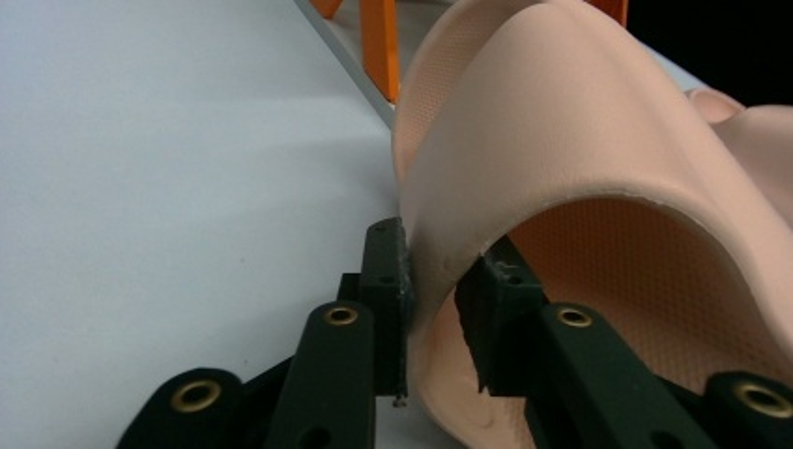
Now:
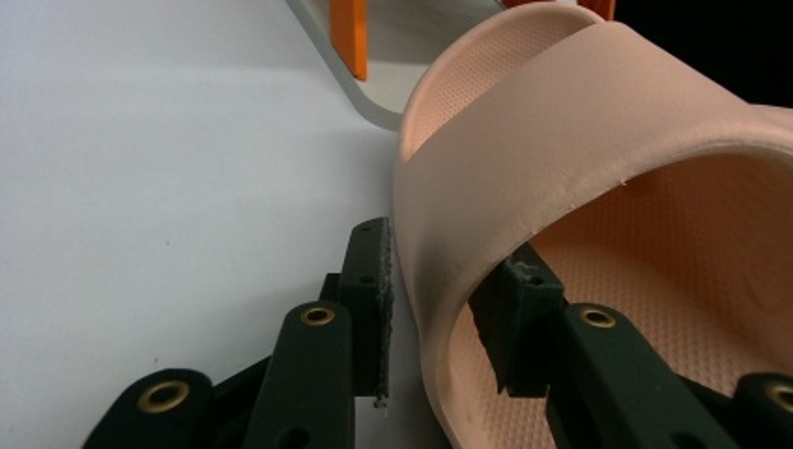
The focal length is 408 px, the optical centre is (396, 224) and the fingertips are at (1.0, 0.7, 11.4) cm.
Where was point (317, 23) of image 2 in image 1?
[350, 53]
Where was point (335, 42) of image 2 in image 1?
[369, 69]
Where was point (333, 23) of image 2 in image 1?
[366, 52]
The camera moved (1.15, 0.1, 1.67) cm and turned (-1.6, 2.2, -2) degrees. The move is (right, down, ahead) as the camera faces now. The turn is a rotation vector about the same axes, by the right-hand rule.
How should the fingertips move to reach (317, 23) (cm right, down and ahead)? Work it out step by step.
Same point in image 1: (350, 53)
Lens distortion: small
Without the rotation = (350, 53) rotated by (1.6, -2.2, 2) degrees = (340, 37)
Disparity in x = 340 - 317 = 23 px
Pixels from centre = 340 - 396 = -56 px
Depth = (focal length * move right - pixels from centre * move ahead) / disparity = (408 * 1.15 - (-56) * 1.67) / 23 = (469.2 - (-93.52)) / 23 = 562.72 / 23 = 24.5 cm
Right of the camera ~ -4.8 cm
Down from the camera ~ -12.2 cm
Offset = (right, down, depth) - fingertips = (-4.8, -12.2, 24.5) - (1.0, 0.7, 11.4) = (-5.8, -12.9, 13.1) cm
Between the fingers? no
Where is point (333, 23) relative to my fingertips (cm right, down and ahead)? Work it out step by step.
Same point in image 1: (366, 52)
Lens distortion: small
Without the rotation = (366, 52) rotated by (1.6, -2.2, 2) degrees = (356, 37)
Disparity in x = 356 - 333 = 23 px
Pixels from centre = 356 - 396 = -40 px
Depth = (focal length * move right - pixels from centre * move ahead) / disparity = (408 * 1.15 - (-40) * 1.67) / 23 = (469.2 - (-66.8)) / 23 = 536 / 23 = 23.3 cm
Right of the camera = (x - centre x) * depth / focal length = (333 - 396) * 23.3 / 408 = -3.6 cm
Down from the camera = (y - centre y) * depth / focal length = (23 - 224) * 23.3 / 408 = -11.5 cm
Offset = (right, down, depth) - fingertips = (-3.6, -11.5, 23.3) - (1.0, 0.7, 11.4) = (-4.6, -12.2, 11.9) cm
Between the fingers? no
